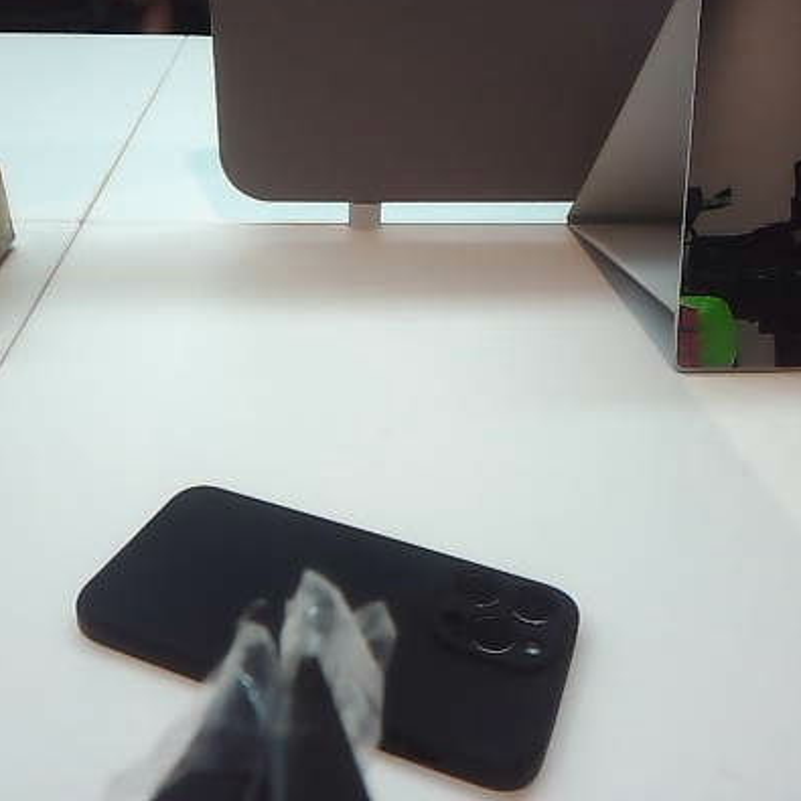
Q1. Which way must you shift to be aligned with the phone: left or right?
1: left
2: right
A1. 2

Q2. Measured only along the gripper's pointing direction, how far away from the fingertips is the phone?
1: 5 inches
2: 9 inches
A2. 1

